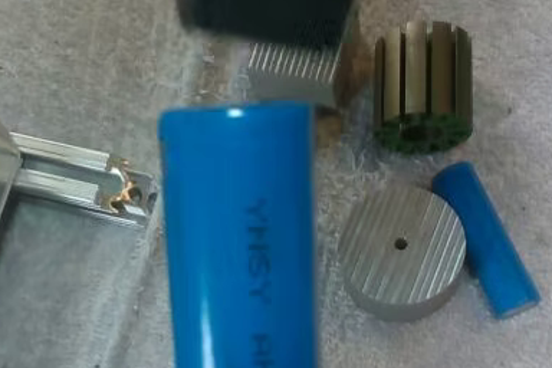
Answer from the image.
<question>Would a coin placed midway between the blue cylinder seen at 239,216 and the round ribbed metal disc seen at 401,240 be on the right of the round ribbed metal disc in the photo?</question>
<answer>no</answer>
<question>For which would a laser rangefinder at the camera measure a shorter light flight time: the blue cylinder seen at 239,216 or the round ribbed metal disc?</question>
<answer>the blue cylinder</answer>
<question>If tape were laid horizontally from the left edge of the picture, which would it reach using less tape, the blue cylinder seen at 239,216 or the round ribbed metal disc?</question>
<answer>the blue cylinder</answer>
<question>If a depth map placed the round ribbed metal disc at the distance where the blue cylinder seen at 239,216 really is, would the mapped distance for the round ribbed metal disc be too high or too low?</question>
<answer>too low</answer>
